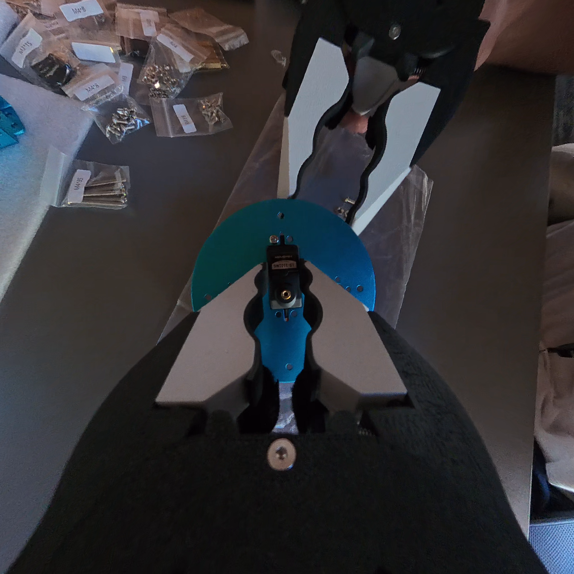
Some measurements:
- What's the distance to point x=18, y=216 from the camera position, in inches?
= 6.9
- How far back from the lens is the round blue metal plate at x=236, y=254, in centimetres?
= 15.5
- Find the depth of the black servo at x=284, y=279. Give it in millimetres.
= 148
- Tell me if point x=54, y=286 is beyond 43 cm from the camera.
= no
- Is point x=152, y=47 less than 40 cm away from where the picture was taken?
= yes
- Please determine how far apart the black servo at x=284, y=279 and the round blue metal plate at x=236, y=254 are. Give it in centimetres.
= 3.6
